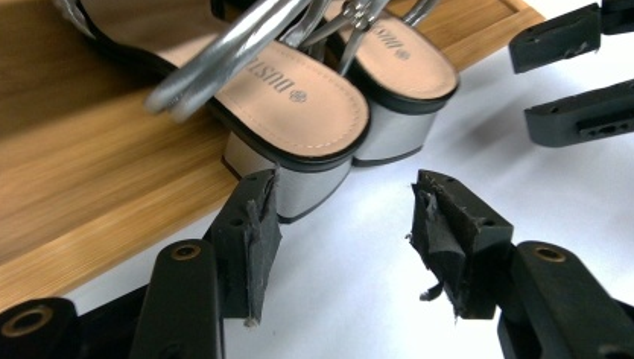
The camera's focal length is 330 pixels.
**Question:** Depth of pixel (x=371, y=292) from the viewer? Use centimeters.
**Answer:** 16.4 cm

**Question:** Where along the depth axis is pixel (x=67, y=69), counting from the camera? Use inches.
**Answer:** 7.1 in

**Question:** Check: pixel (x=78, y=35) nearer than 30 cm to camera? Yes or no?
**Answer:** Yes

